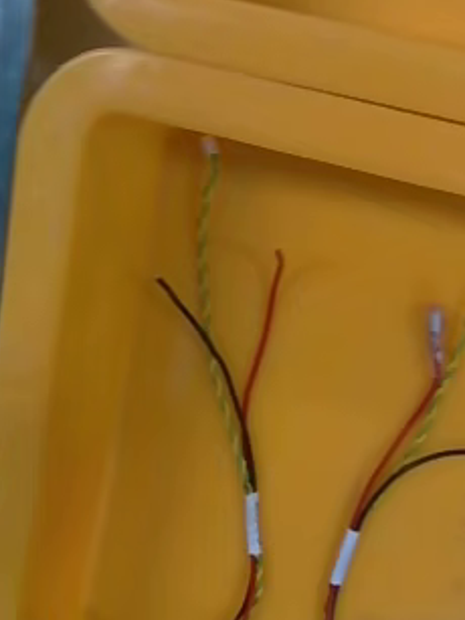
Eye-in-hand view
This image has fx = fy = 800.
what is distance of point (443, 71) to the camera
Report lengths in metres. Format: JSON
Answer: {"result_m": 0.176}
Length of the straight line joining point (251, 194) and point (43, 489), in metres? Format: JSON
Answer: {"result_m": 0.110}
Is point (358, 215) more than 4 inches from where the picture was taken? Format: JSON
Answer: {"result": true}
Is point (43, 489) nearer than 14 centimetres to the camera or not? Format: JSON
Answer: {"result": false}
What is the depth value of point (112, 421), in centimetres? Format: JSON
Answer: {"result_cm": 28.4}
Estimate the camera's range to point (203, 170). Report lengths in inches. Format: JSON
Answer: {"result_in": 10.1}
